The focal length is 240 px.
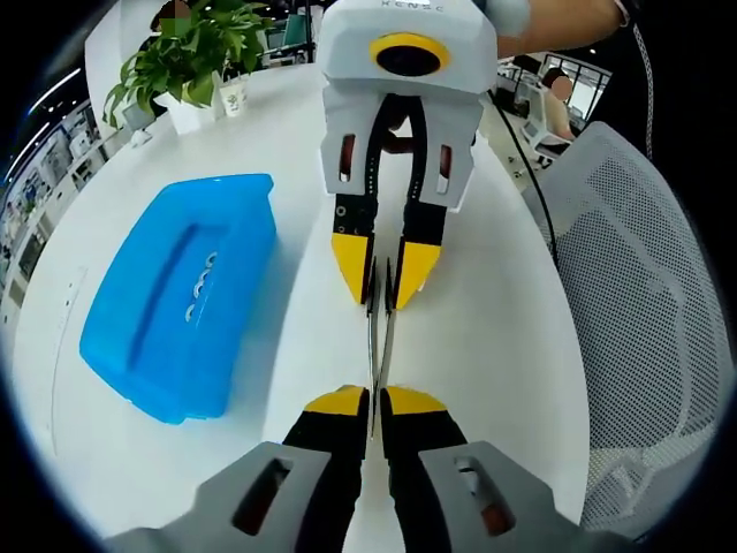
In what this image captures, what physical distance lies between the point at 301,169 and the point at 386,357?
0.220m

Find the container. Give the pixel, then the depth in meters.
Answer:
[174,312], 0.139 meters

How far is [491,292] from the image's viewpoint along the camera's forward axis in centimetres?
17.2

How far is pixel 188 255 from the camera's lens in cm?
16.9

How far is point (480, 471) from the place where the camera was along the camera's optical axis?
4.3 centimetres

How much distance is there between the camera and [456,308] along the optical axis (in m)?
0.162

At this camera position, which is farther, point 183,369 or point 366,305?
point 366,305

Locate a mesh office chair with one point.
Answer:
(645, 300)

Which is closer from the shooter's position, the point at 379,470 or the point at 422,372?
the point at 379,470

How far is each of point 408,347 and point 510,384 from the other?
7.6 centimetres

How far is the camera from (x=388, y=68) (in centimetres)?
6.4

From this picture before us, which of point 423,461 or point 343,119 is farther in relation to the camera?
point 343,119

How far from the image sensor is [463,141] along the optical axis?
0.107 m

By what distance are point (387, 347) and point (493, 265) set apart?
11.4 cm

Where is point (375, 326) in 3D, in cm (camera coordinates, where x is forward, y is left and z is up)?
(15.2, -0.1, -3.0)

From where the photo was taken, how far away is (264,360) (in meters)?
0.133

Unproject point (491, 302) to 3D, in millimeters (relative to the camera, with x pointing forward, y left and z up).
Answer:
(167, -88, -18)

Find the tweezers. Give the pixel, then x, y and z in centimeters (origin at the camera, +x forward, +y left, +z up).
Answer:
(380,339), at (14.7, -0.4, -3.8)

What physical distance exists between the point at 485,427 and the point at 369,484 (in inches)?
2.98

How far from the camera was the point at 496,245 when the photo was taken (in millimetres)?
201
